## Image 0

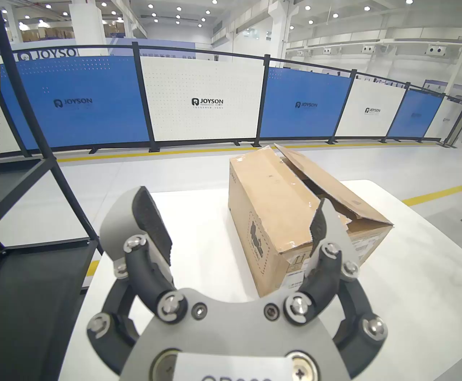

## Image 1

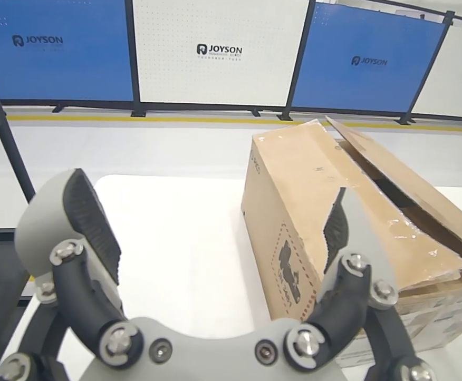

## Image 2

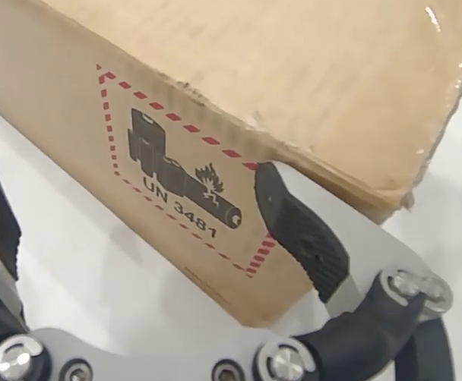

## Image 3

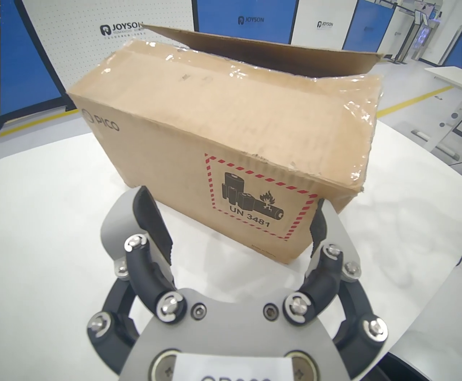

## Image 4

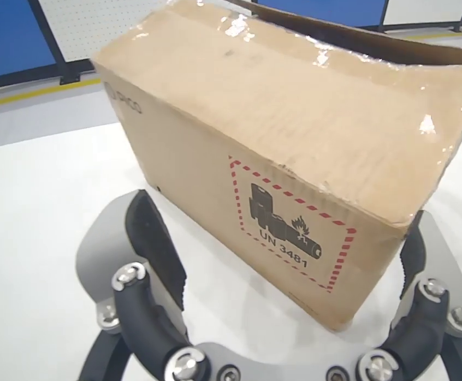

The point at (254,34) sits 0.21 metres from the camera.
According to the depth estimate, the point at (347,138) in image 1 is 0.39 metres from the camera.
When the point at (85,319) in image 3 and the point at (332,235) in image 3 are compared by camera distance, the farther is the point at (85,319) in image 3.
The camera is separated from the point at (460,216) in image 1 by 0.30 metres.
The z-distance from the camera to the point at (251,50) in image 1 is 2.16 metres.
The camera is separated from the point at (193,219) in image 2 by 0.18 metres.
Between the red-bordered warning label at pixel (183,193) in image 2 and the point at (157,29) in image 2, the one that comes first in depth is the point at (157,29) in image 2.
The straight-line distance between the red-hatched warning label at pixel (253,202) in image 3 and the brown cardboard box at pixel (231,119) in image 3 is 0.08 metres.
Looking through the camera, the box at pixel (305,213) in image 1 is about 0.29 metres away.
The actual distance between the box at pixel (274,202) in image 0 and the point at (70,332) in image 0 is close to 0.63 metres.
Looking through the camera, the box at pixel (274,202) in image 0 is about 0.32 metres away.
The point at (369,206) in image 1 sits 0.29 metres from the camera.
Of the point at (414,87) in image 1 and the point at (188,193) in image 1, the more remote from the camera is the point at (414,87) in image 1.
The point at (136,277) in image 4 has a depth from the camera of 0.08 metres.
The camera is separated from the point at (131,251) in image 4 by 0.09 metres.
